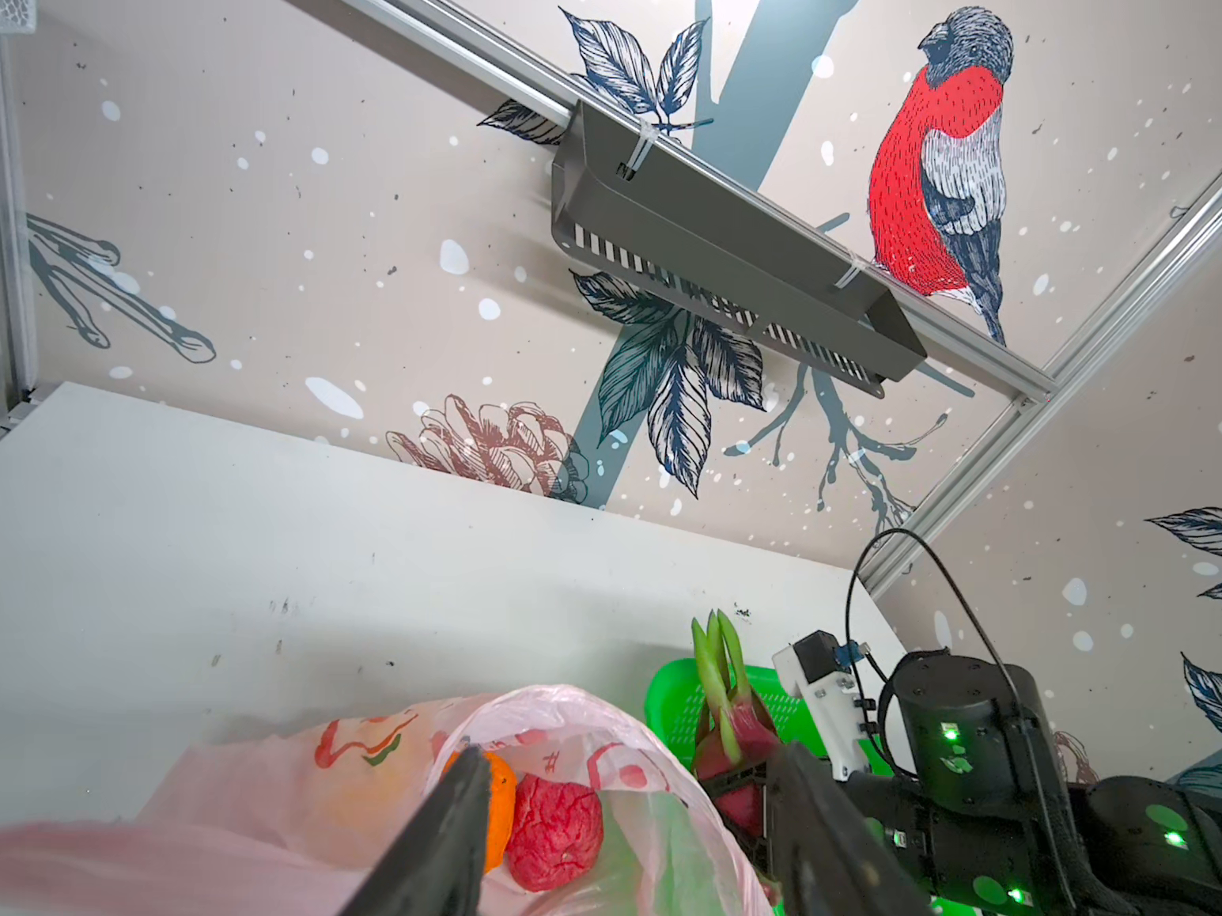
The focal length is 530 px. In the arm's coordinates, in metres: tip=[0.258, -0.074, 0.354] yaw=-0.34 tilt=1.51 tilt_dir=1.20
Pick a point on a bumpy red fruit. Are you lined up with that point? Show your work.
Bumpy red fruit: at (556, 834)
Where the gripper would land if lowered vertically: below the picture
Error right in the picture ≈ 0.087 m
Error up in the picture ≈ 0.135 m
Picture right, in the arm's axes = (cos(yaw), sin(yaw)) = (cos(-0.34), sin(-0.34)) = (0.943, -0.333)
Picture up, in the arm's axes = (-sin(yaw), cos(yaw)) = (0.333, 0.943)
Move = error right × picture right + error up × picture up = 0.087 × (0.943, -0.333) + 0.135 × (0.333, 0.943) = (0.127, 0.098) m
Target = tip + move = (0.258, -0.074) + (0.127, 0.098) = (0.385, 0.024) m
Distance to move = √(0.127² + 0.098²) = 0.160 m
Lined up (within 0.02 m)? 0.160 ≥ 0.02, so no
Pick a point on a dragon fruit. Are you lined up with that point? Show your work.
Dragon fruit: at (735, 732)
Where the gripper would land if lowered vertically: below the picture
Error right in the picture ≈ 0.199 m
Error up in the picture ≈ 0.199 m
Picture right, in the arm's axes = (cos(yaw), sin(yaw)) = (cos(-0.34), sin(-0.34)) = (0.943, -0.333)
Picture up, in the arm's axes = (-sin(yaw), cos(yaw)) = (0.333, 0.943)
Move = error right × picture right + error up × picture up = 0.199 × (0.943, -0.333) + 0.199 × (0.333, 0.943) = (0.254, 0.121) m
Target = tip + move = (0.258, -0.074) + (0.254, 0.121) = (0.512, 0.047) m
Distance to move = √(0.254² + 0.121²) = 0.281 m
Lined up (within 0.02 m)? 0.281 ≥ 0.02, so no
